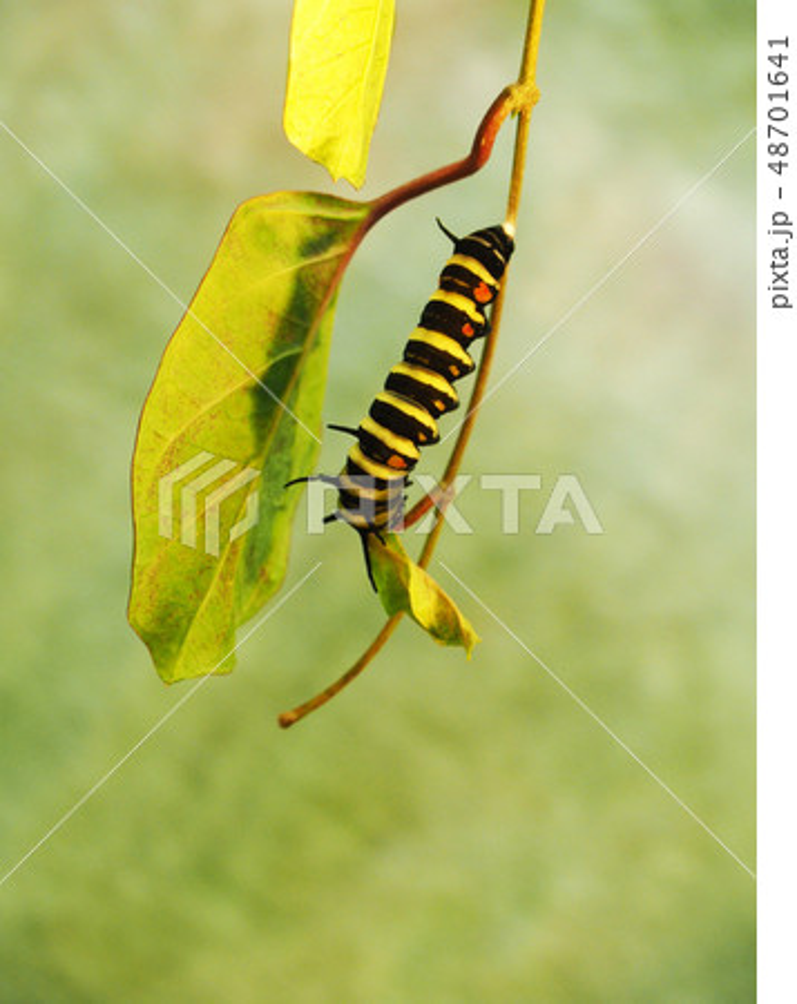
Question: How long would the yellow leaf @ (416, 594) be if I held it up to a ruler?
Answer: close to 1.7 centimetres

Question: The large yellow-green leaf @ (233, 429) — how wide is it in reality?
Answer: Somewhere near 1.9 centimetres.

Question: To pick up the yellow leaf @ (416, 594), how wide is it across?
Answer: Around 0.6 centimetres across.

